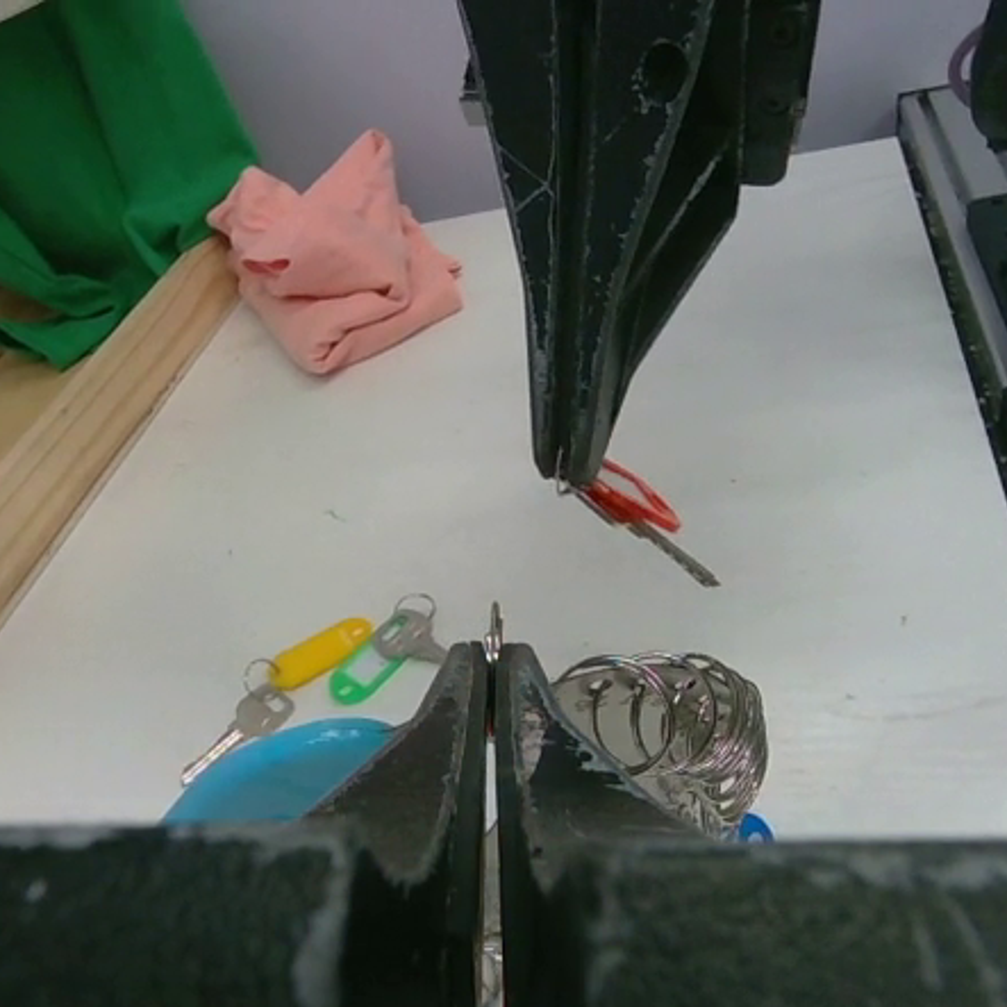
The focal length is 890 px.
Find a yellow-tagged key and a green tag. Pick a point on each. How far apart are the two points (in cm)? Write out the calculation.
Yellow-tagged key: pixel (319, 653), depth ~ 38.2 cm
Green tag: pixel (348, 687), depth ~ 36.5 cm
Difference across the image ~ 2.0 cm
Depth difference = 38.2 - 36.5 = 1.7 cm
Total distance = sqrt(difference across the image**2 + depth difference**2) = sqrt(2.0**2 + 1.7**2) = 2.6 cm
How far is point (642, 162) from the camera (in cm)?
15.3
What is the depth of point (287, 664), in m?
0.38
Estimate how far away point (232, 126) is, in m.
0.68
